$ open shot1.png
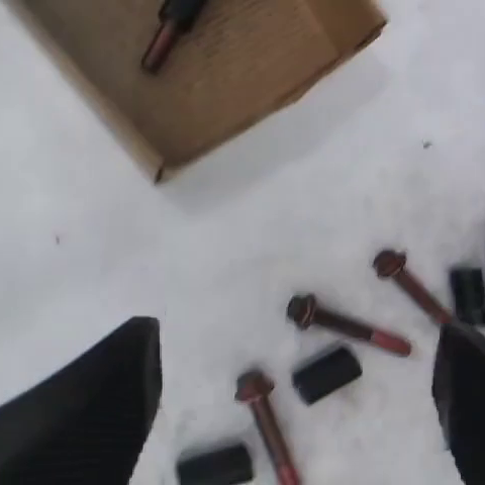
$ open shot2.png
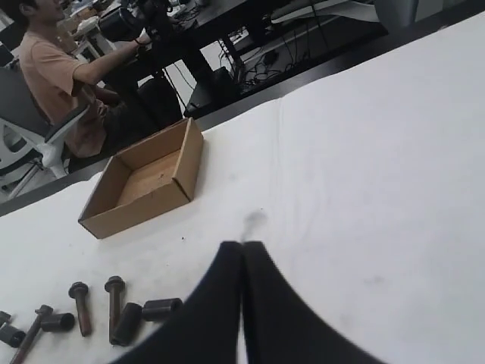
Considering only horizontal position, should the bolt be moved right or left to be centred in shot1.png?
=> left
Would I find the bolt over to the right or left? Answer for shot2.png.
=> left
